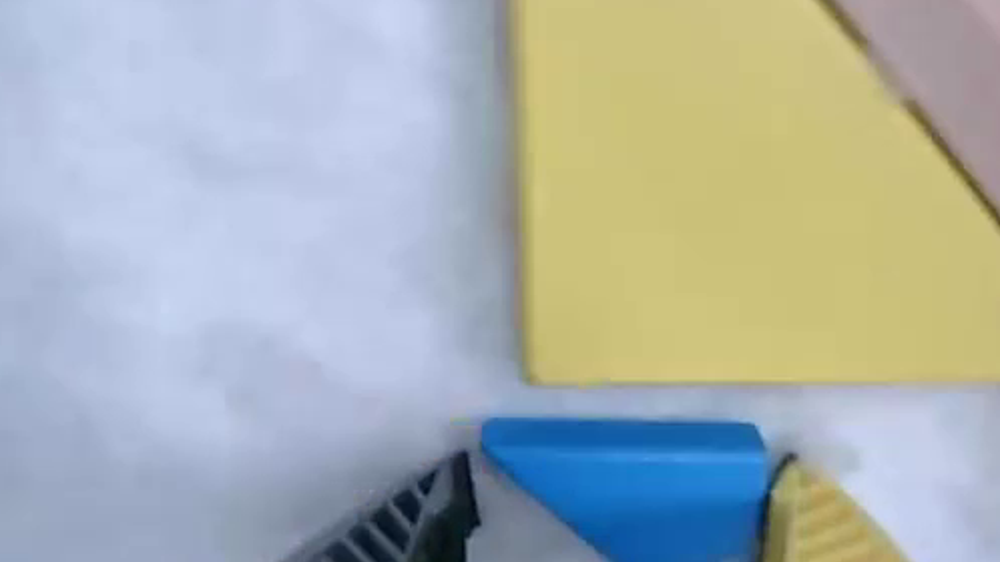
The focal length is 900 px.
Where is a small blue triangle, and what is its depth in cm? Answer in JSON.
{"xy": [645, 520], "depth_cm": 11.1}
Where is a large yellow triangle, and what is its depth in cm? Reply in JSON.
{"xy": [715, 189], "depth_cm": 9.2}
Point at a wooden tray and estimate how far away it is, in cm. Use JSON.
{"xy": [996, 11], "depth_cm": 8.7}
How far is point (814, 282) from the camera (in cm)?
9.6
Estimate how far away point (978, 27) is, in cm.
8.6
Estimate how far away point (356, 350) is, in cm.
10.9
